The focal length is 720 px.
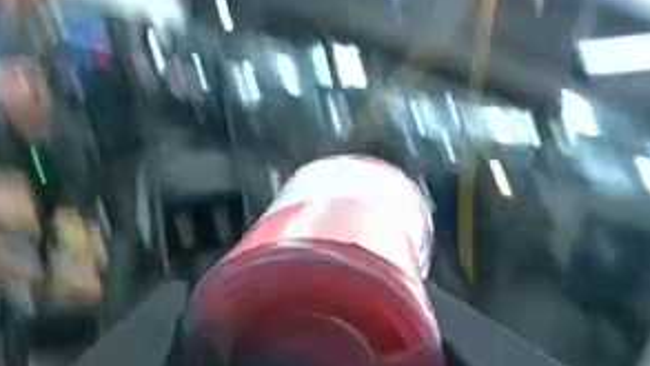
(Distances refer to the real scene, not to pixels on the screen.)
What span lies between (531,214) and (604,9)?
1.25 m

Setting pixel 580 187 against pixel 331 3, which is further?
pixel 580 187

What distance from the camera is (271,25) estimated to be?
384.6cm

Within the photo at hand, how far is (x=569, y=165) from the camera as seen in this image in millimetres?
4513

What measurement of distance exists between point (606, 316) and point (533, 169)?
1058 mm

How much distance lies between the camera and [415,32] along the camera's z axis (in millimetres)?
4119

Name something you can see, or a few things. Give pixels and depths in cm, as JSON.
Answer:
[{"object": "bottle", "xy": [313, 333], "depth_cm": 8.1}]

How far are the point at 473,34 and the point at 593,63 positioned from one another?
2.482 ft

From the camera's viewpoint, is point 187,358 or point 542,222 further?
point 542,222

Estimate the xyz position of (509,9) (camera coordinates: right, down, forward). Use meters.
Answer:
(1.033, -0.986, 4.264)

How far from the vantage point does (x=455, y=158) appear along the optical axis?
4363 millimetres

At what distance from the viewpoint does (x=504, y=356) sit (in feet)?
0.27

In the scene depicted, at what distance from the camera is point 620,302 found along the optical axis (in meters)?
4.66

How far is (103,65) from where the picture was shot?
3.51 metres

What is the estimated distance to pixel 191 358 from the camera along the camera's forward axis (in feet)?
0.28

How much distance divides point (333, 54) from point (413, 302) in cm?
396.9

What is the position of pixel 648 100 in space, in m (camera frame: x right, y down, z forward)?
(1.916, -0.488, 4.546)

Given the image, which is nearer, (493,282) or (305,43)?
(305,43)
